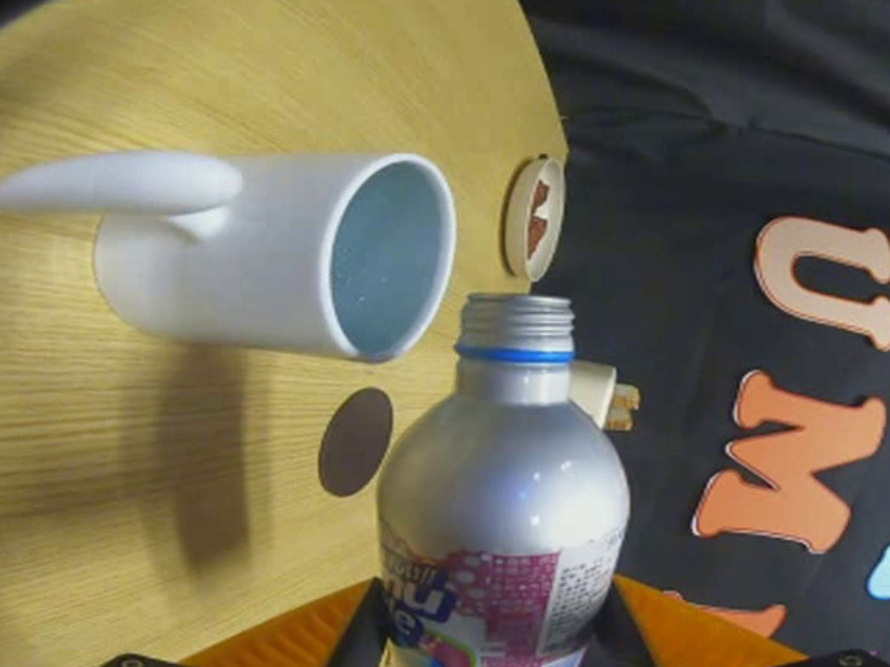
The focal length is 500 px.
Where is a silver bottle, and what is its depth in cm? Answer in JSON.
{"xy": [504, 498], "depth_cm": 10.5}
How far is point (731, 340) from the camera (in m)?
0.677
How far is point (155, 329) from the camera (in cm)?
13.7
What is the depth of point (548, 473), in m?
0.109
